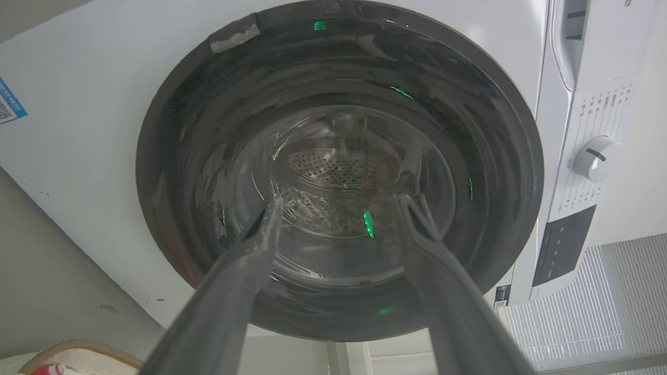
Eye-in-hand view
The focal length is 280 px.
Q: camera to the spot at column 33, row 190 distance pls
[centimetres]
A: roughly 41.6 cm
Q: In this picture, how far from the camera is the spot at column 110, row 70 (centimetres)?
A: roughly 30.5 cm
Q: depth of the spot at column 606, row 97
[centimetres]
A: roughly 30.1 cm
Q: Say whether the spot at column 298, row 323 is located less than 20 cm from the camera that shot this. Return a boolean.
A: false
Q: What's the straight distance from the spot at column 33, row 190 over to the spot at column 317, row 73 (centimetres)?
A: roughly 47.6 cm
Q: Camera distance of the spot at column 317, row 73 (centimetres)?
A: roughly 27.6 cm
